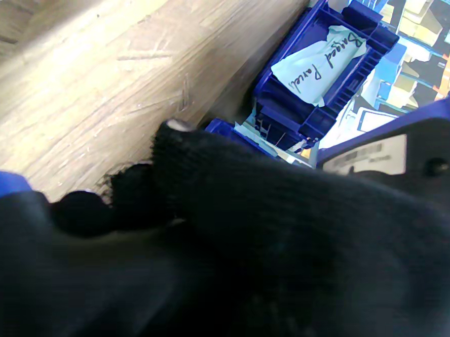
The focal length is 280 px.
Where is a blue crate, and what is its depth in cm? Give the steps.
Location: (281, 120)
Opposite edges: (281, 45), (351, 98)
Span in pixels = √((351 - 281)² + (98 - 45)²) = 88 px
True span ≈ 13.3 cm
Distance from the camera = focal length · true span / span in pixels = 280 · 13.3 / 88 = 42.3 cm
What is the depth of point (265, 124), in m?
0.482
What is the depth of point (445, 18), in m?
0.869
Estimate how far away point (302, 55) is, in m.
0.433
